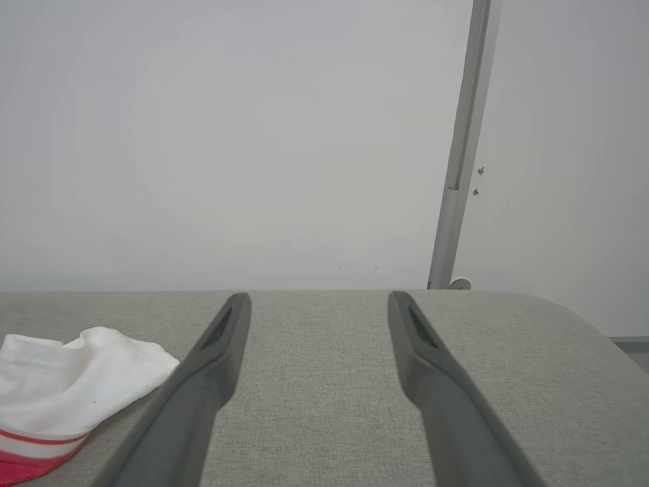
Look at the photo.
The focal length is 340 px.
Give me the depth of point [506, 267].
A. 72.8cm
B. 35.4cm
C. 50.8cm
A
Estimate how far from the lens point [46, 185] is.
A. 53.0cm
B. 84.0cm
A
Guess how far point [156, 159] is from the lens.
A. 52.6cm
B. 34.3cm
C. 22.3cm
A
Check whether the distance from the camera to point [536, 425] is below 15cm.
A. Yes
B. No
B
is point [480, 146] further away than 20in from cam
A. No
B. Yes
B
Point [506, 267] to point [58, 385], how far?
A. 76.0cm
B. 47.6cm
A
